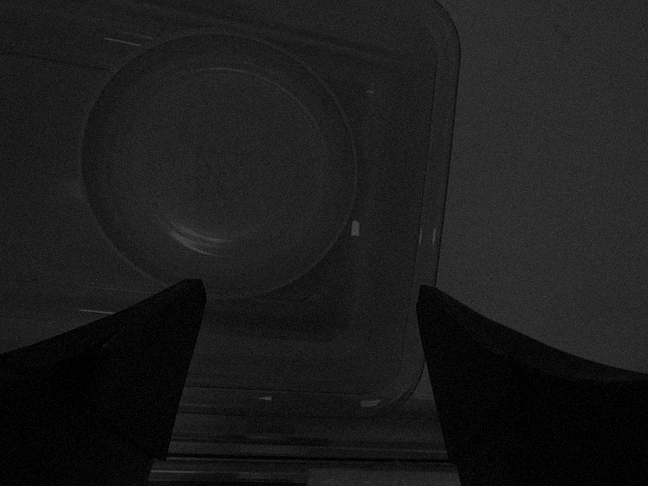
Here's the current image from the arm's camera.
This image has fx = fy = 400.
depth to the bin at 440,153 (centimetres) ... 28.5
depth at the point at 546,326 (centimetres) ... 40.5
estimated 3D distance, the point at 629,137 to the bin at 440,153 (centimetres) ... 28.0
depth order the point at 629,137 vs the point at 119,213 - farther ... point at 629,137
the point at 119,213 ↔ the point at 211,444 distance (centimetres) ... 22.5
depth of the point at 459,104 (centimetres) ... 38.2
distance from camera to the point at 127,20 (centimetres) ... 32.4
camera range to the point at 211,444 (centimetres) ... 35.9
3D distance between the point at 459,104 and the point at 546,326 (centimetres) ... 24.1
